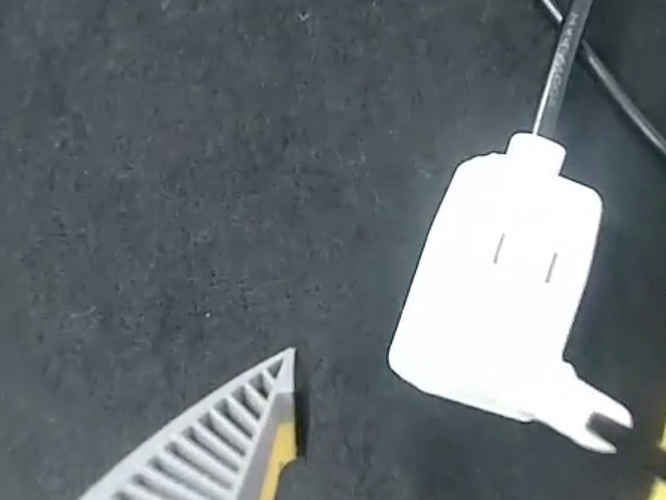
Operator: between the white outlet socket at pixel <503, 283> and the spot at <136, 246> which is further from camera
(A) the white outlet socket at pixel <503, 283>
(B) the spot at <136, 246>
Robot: B
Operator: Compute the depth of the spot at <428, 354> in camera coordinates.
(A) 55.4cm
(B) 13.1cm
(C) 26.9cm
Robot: B
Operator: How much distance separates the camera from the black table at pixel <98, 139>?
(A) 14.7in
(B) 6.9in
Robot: B
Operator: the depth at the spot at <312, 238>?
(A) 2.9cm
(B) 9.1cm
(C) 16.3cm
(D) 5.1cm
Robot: C
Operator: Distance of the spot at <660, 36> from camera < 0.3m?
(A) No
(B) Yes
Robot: B
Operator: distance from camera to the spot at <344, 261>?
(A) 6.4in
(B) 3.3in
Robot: A
